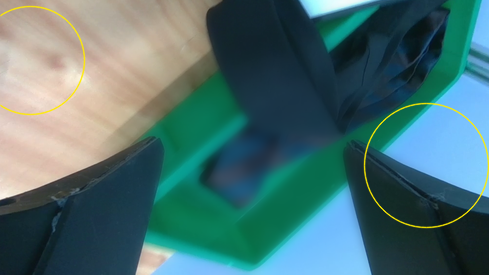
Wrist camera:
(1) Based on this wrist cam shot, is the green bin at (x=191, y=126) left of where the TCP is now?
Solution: Yes.
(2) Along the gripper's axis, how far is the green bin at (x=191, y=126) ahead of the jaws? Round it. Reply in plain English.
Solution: Something like 5 cm.
